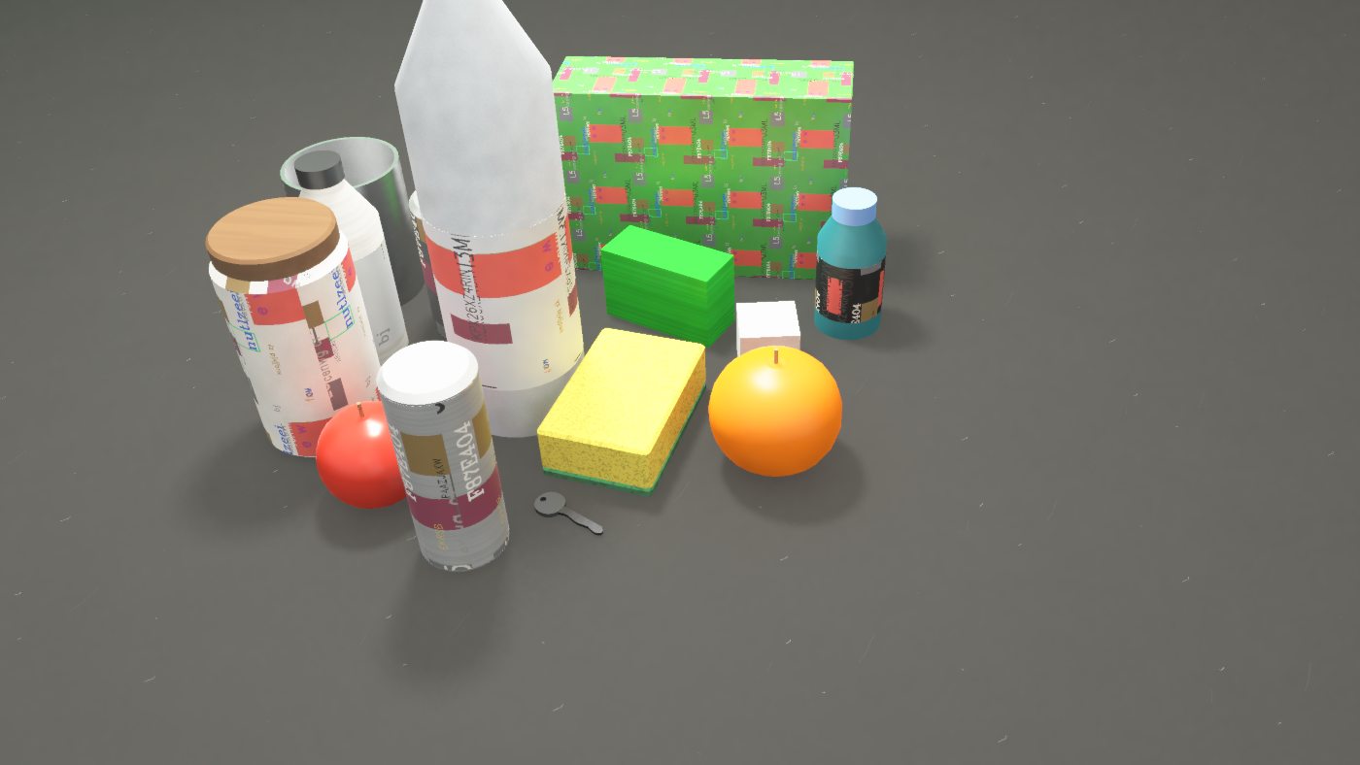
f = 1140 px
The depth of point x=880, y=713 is 57.7 cm.
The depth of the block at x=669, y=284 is 80.7 cm.
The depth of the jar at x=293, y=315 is 67.1 cm.
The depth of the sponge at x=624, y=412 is 71.1 cm.
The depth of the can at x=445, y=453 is 60.2 cm.
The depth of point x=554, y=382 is 73.7 cm.
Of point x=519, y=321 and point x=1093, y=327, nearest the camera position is point x=519, y=321.
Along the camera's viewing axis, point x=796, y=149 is 81.7 cm out.
